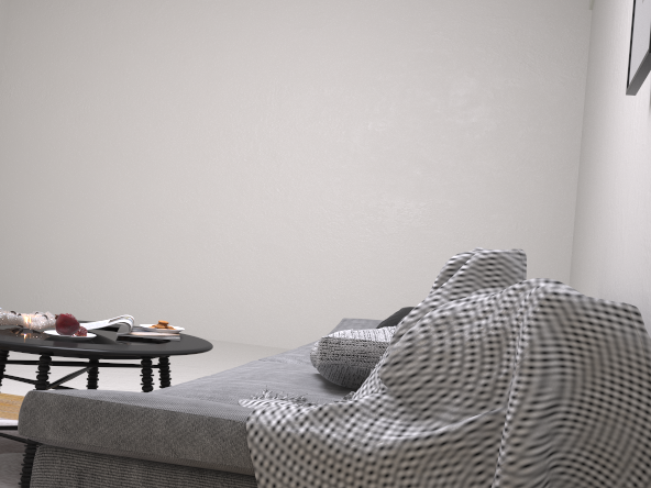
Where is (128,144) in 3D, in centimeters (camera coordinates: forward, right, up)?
(840, -172, 86)

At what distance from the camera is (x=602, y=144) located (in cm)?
497

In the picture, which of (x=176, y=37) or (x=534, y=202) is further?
(x=176, y=37)

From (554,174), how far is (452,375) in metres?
6.27

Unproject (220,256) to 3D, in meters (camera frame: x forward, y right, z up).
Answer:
(8.20, -0.89, -0.11)

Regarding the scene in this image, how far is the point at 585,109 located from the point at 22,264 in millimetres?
4938

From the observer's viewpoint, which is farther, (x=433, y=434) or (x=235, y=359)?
(x=235, y=359)

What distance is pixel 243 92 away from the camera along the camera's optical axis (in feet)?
26.9

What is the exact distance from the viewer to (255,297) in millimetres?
8123

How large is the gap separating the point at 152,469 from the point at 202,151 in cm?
669

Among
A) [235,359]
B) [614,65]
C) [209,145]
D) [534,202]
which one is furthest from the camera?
[209,145]

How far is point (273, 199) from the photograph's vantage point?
8121 mm

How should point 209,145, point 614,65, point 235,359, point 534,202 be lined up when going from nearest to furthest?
point 614,65 < point 235,359 < point 534,202 < point 209,145

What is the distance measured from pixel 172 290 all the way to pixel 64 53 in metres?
2.34

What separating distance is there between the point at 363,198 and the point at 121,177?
2.14 meters

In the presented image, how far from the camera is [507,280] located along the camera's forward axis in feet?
5.99

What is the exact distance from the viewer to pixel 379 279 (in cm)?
792

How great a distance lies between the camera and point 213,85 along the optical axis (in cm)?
826

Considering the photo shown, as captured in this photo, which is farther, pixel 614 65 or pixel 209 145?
pixel 209 145

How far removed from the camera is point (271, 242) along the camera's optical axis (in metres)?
8.11

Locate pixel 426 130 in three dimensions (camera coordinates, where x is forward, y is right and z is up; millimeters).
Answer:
(7878, 813, 923)

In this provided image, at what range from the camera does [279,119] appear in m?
8.13

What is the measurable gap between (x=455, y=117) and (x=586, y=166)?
5.47ft
